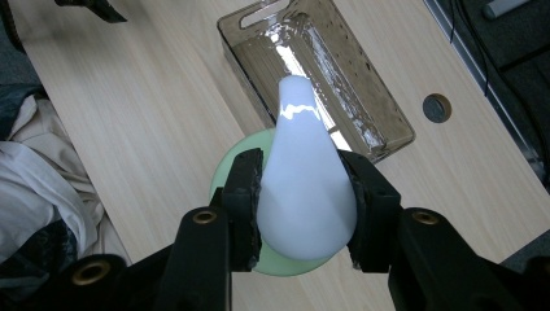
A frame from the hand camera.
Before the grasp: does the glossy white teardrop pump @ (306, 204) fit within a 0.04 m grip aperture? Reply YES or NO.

YES

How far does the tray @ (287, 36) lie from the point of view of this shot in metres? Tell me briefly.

Estimated at 0.448 m.

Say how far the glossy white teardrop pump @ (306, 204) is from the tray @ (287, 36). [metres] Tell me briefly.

About 0.415 m, straight-line.

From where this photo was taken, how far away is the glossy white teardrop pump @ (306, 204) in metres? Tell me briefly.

Somewhere near 0.087 m.

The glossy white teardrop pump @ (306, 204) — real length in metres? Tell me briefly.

Roughly 0.051 m at its longest.

